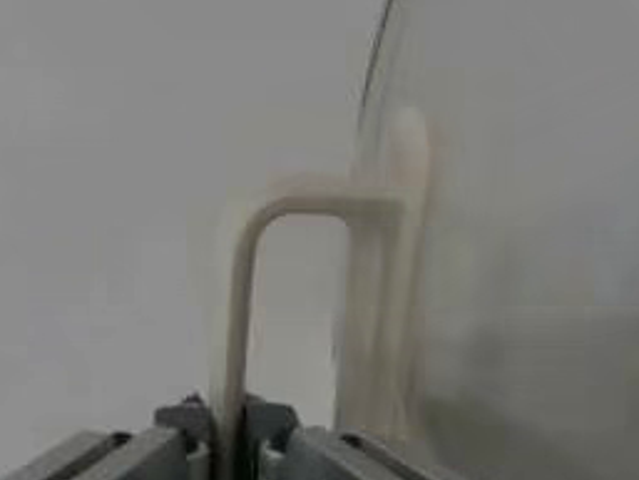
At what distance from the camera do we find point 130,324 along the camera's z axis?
2.189 ft

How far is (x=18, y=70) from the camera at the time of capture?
547 millimetres

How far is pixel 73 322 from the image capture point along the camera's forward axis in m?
0.662

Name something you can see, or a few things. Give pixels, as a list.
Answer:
- cover [610,123]

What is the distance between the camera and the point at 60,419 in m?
0.707

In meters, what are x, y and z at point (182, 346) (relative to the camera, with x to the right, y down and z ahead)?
(-0.116, 0.089, 0.680)

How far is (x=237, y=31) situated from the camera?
0.549m

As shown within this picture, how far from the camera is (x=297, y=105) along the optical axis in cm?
57.9

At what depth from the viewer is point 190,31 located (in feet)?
1.793

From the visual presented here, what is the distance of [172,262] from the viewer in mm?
640

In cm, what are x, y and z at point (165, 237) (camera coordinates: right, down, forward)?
(-12.1, -0.2, 62.7)
